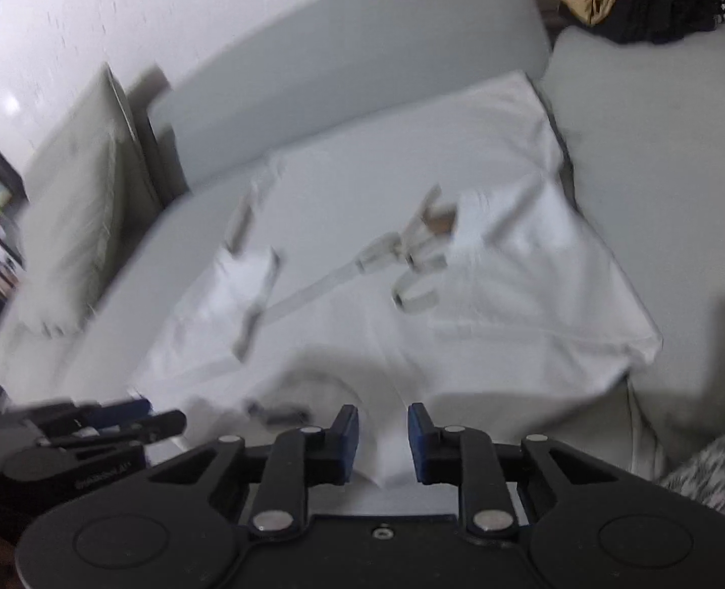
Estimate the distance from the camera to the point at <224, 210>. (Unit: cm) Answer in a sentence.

It's roughly 56 centimetres from the lens.

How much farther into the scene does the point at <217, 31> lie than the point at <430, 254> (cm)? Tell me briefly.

About 38 centimetres.

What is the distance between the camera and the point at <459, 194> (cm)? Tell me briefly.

Estimated at 33 centimetres.

